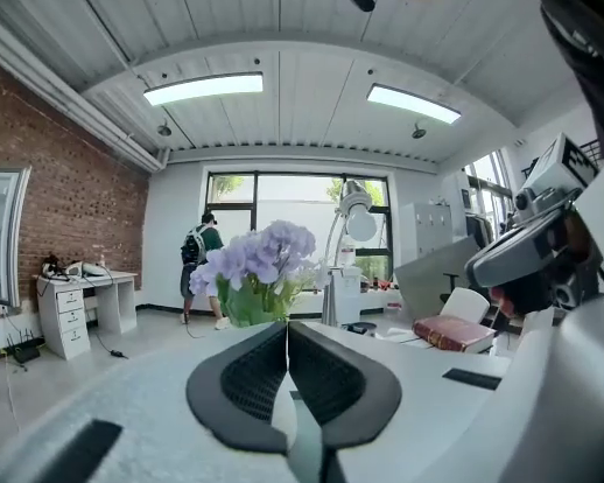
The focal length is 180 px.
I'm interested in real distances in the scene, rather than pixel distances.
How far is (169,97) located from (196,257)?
1.866 metres

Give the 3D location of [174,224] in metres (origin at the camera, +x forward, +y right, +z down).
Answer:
(2.595, -2.206, -0.285)

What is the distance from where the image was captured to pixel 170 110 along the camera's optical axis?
1631 mm

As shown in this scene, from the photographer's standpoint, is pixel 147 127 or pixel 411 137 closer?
pixel 147 127

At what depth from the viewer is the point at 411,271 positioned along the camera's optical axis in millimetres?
2344

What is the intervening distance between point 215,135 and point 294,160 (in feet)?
4.637

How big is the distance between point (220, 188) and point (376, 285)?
3471 millimetres

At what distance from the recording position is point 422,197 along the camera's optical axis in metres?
3.254

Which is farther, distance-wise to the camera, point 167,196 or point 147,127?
point 167,196

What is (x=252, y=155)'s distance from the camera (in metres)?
2.750

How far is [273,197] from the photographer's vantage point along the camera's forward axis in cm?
314.9

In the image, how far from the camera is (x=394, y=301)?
9.209 feet

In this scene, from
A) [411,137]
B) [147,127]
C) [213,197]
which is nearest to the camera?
[147,127]

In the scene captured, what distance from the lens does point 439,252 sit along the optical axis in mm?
2472

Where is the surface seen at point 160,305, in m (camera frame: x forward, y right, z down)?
(2.445, -2.457, 1.148)

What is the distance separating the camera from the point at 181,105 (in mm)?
1608

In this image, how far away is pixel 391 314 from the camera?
271.5cm

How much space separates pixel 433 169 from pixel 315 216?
111.80 inches

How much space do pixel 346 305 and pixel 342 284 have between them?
0.331 m

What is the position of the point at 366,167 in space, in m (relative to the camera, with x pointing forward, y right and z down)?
(3.122, 1.247, -1.398)

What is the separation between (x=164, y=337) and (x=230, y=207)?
2.331 metres

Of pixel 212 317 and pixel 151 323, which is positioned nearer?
pixel 151 323

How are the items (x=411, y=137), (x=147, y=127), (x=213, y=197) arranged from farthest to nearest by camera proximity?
(x=213, y=197)
(x=411, y=137)
(x=147, y=127)
